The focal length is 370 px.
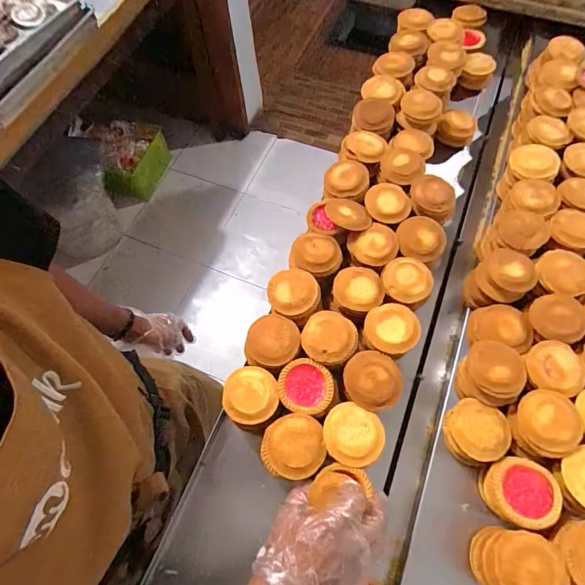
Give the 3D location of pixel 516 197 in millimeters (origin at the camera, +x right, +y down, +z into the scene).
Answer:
(350, -149, 582)

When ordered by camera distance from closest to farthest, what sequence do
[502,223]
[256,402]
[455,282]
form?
[256,402], [502,223], [455,282]

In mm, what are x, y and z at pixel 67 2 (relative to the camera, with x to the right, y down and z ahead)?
(-550, -709, 912)

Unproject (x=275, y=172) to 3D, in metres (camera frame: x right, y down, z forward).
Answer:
(-0.075, -0.526, 1.629)

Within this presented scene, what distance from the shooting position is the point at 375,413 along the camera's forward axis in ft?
1.521

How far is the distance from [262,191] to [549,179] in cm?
119.3

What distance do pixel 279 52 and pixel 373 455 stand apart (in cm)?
231.8

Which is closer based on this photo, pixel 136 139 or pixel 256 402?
pixel 256 402

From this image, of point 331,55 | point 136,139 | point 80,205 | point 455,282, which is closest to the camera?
point 455,282

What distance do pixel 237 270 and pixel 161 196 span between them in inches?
19.90

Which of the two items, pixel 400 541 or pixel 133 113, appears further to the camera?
pixel 133 113

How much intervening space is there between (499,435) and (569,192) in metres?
0.378

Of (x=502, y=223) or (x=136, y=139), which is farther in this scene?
(x=136, y=139)

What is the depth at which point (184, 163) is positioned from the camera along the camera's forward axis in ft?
5.633

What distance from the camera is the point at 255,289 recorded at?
1.514m

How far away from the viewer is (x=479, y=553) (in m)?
0.430

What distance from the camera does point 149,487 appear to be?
36.5 centimetres

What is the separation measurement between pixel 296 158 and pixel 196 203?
1.597ft

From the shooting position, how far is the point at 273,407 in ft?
1.528

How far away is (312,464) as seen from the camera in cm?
43.9

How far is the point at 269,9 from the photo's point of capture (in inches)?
78.14

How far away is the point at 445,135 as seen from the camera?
68.8 centimetres

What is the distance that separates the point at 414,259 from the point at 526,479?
30.4cm
